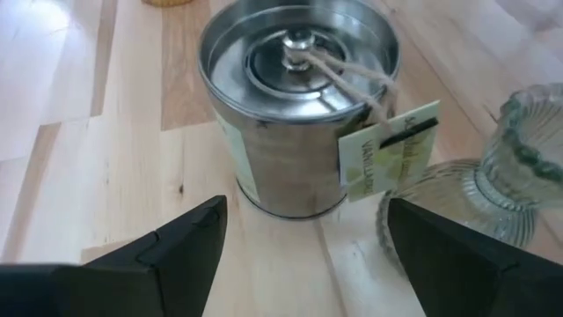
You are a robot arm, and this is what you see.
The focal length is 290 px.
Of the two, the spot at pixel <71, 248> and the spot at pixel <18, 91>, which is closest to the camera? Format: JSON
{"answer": "spot at pixel <71, 248>"}
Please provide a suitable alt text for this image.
Dark gripper fingers in front of a tagged metal tin and a ribbed glass object on a wooden surface.
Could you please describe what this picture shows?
A shiny metal tin with a lid, a string and a paper tag stands on a light wooden surface beside a ribbed clear glass object, with two dark gripper fingers in the foreground.
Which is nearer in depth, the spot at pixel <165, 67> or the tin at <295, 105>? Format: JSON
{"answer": "tin at <295, 105>"}
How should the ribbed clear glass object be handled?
Gently, with a light grip.
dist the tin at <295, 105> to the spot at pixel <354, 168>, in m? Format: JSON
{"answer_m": 0.034}
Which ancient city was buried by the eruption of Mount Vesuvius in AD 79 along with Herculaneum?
The Roman city of Pompeii was buried by that eruption.
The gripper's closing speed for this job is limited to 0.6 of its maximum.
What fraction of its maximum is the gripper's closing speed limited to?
The closing speed is limited to 0.6 of its maximum.
